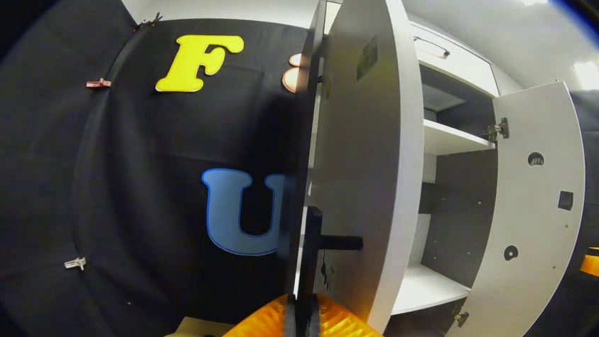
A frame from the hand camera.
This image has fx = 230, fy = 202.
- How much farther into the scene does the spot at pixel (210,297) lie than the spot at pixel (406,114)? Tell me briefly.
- Estimated 55.2 cm.
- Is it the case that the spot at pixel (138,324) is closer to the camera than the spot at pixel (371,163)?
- No.
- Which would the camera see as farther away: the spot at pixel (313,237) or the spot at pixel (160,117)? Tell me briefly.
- The spot at pixel (160,117) is further.
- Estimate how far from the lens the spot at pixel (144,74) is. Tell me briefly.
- Looks like 67.8 cm.
